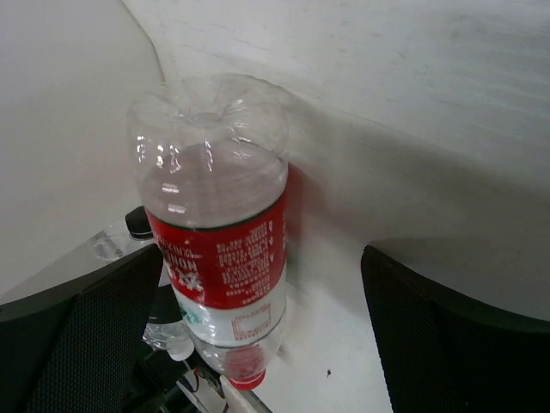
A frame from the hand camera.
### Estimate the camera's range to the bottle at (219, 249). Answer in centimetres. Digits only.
13.0

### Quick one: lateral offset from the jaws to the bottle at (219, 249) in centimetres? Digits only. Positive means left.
1.5

